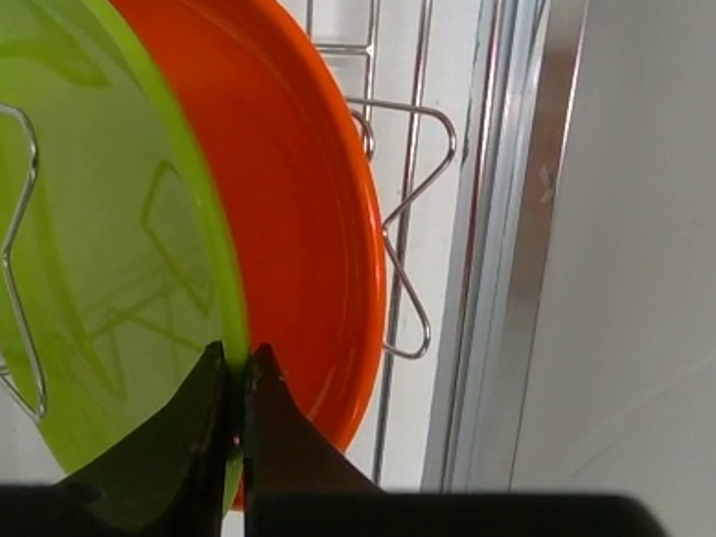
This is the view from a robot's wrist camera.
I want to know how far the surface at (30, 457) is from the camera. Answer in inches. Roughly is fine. About 11 inches
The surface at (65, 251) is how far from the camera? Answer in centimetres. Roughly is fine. About 19 centimetres
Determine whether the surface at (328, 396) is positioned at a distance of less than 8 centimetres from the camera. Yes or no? No
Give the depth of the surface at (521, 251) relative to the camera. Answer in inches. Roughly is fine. About 9 inches
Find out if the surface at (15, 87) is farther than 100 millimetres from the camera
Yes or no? Yes
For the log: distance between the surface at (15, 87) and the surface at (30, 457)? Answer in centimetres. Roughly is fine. About 16 centimetres
